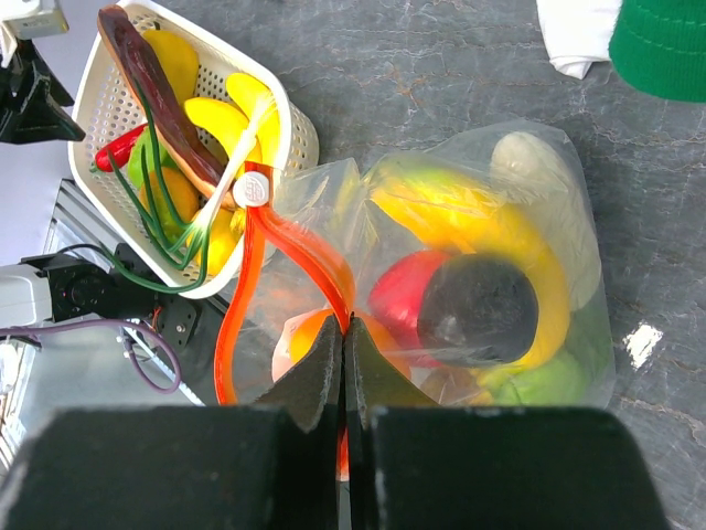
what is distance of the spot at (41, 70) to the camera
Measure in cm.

Around 39.3 centimeters.

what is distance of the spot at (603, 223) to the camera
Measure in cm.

Around 32.4 centimeters.

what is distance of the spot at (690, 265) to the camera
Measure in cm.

Around 29.7 centimeters.

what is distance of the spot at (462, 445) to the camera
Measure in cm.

Around 3.2 centimeters.

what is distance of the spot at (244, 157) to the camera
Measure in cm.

Around 40.8 centimeters.

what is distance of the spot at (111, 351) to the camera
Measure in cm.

Around 65.9 centimeters.

